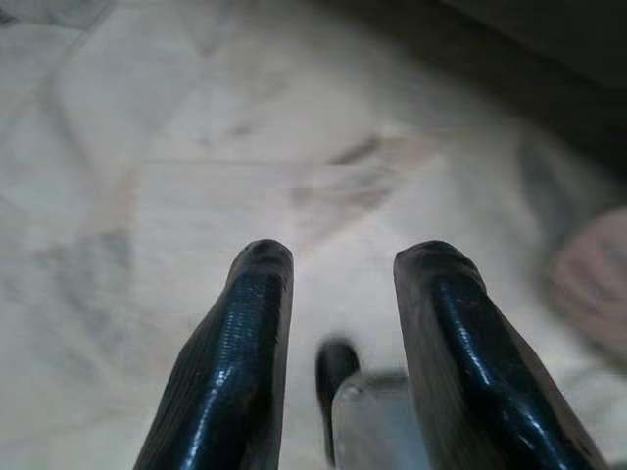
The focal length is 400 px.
What's the as-the-crow-flies distance from the surface at (19, 92) to the surface at (299, 77)? Tell me briefly.
Around 57.7 centimeters, point to point.

I want to know how far the surface at (395, 177) is from the camera. Tell me briefly.
Somewhere near 74.7 centimeters.

What's the camera's distance to the surface at (525, 111)? Tell me briefly.
73.8 centimeters from the camera.

